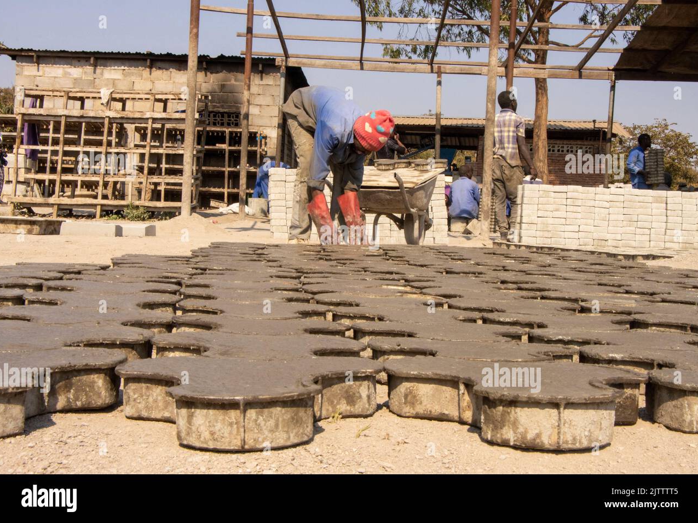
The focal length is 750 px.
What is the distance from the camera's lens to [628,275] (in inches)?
217

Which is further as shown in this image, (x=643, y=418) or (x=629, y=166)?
(x=629, y=166)

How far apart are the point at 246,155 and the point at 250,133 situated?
181 inches

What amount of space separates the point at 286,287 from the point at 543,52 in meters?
18.4

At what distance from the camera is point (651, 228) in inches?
397

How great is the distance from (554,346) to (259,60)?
15262 millimetres

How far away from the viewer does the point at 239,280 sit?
13.7 feet

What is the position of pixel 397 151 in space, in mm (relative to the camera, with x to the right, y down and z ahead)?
(853, -1944, 13288)

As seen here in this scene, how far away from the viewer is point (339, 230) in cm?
786

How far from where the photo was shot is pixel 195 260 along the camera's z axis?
17.7 ft

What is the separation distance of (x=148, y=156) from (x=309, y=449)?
11868 mm

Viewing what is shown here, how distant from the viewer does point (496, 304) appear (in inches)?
140

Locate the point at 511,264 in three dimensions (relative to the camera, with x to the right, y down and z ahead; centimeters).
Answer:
(131, 2, 606)

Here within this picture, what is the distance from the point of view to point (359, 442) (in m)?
1.84

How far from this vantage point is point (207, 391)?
173cm

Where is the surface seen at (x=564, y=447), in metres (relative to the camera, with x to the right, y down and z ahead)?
(0.51, 0.44, 1.77)

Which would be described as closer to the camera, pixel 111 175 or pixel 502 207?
pixel 502 207

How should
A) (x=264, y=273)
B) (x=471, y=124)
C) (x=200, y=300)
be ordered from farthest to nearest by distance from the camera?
(x=471, y=124) > (x=264, y=273) > (x=200, y=300)

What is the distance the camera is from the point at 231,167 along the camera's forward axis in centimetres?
1727

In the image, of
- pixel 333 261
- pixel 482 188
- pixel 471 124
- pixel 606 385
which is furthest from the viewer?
pixel 471 124

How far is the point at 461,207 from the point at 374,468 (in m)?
11.8
